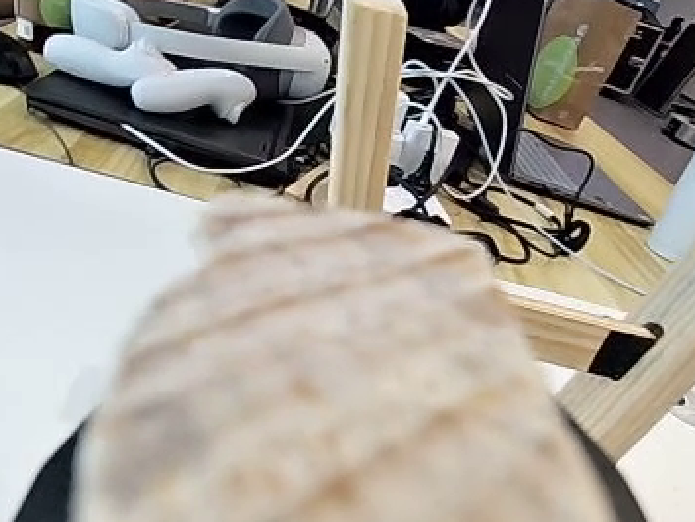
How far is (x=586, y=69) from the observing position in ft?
4.264

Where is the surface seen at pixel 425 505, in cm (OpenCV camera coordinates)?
(0.8, 2.5, 6.1)

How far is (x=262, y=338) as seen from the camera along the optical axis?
79 millimetres

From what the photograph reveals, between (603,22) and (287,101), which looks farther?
(603,22)

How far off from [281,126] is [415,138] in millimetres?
147

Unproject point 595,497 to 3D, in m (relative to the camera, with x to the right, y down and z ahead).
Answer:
(0.027, 0.026, 0.066)

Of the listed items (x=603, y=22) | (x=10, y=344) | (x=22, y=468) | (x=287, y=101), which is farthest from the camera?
(x=603, y=22)

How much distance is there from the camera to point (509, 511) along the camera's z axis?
62 mm

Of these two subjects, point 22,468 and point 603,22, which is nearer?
point 22,468

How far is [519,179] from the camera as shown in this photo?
2.761 ft

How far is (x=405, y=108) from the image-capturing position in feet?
2.157

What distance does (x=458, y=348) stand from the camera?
0.273 feet

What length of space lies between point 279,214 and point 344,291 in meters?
0.022

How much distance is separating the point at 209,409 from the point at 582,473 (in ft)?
0.144

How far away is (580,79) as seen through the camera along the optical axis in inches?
51.28

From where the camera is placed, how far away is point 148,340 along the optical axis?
0.078 metres

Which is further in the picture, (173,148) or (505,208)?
(505,208)

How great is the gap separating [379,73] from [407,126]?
1.737 ft

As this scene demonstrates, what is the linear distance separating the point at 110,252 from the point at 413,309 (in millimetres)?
358

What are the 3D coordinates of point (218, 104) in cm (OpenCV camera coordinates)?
(-13.5, -16.3, 62.5)

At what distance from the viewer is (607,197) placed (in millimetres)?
887

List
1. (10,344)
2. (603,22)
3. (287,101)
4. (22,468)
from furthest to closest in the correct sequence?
1. (603,22)
2. (287,101)
3. (10,344)
4. (22,468)
